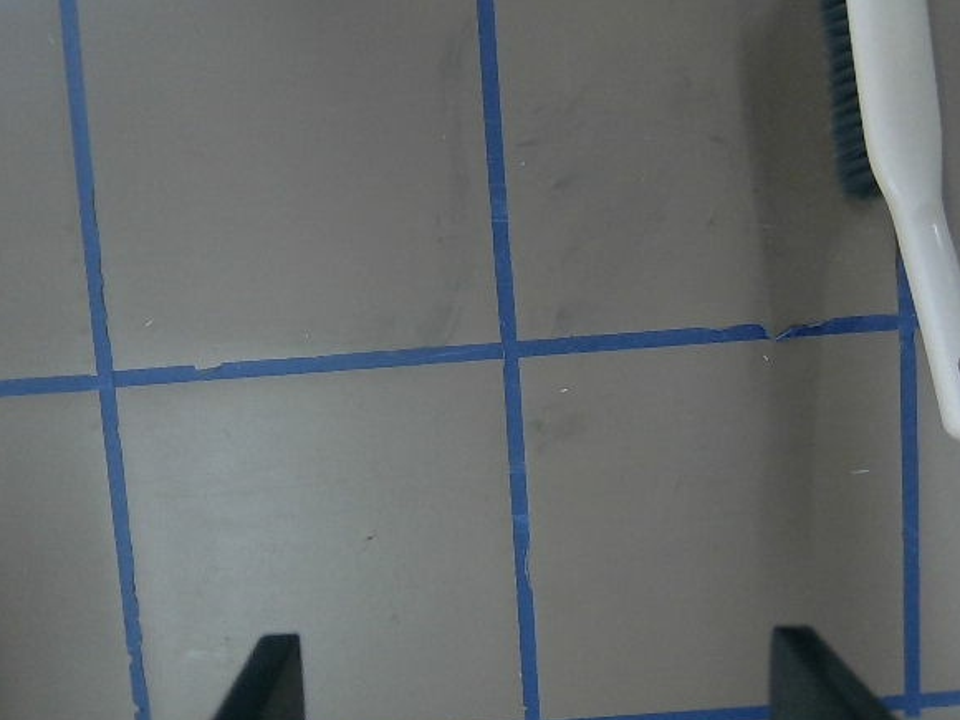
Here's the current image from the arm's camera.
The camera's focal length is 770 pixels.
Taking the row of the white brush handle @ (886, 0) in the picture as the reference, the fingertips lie below it.
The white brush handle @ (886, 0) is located 39 cm from the end effector's fingertips.
